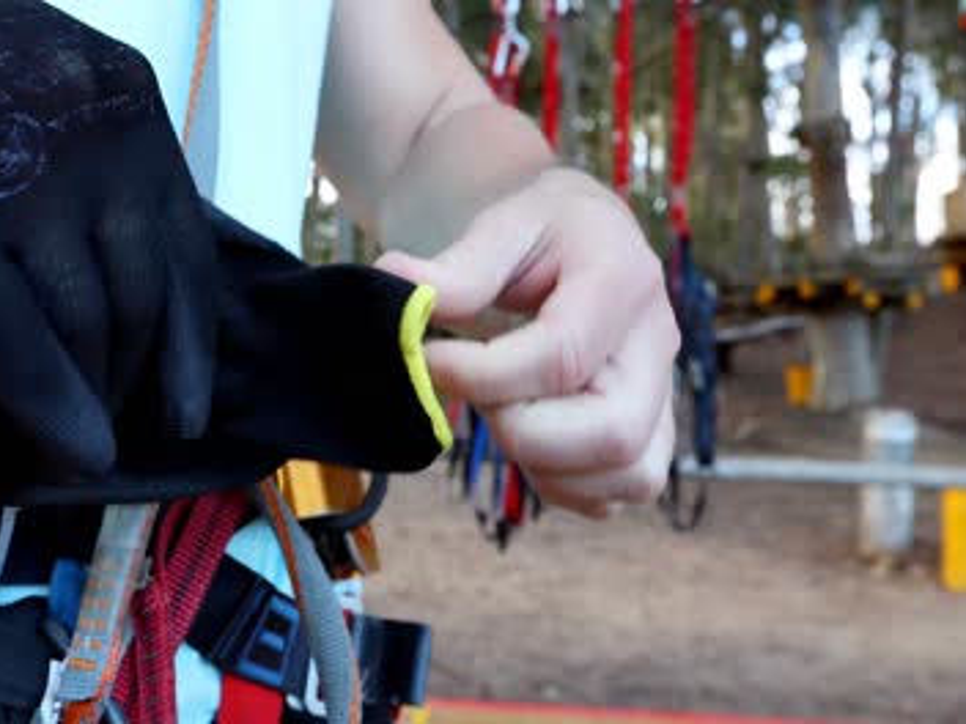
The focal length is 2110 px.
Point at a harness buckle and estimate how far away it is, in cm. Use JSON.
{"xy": [259, 640], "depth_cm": 92.5}
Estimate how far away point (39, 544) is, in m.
0.883
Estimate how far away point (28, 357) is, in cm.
72.7
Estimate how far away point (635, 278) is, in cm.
86.4
